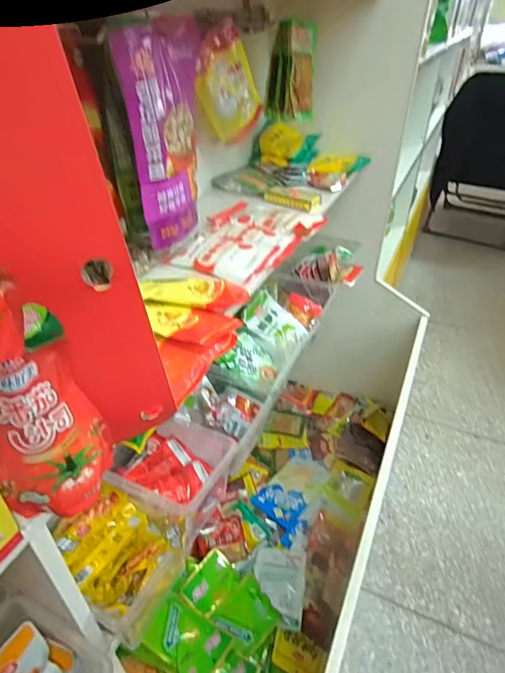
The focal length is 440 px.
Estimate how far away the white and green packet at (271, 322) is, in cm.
100.7
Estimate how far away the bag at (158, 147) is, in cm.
66.9
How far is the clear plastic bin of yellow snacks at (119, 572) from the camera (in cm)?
61.2
